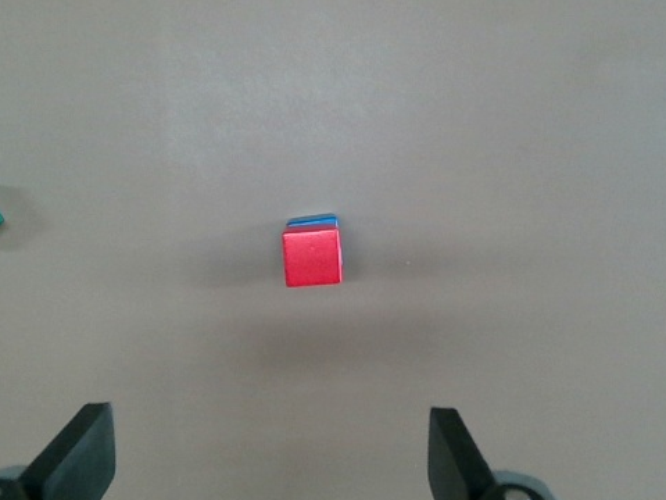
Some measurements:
i need the depth for the surface at (65, 396)
(in cm)
=> 58.4 centimeters
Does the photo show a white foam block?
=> no
the depth at the surface at (645, 120), in cm?
=> 56.2 centimeters
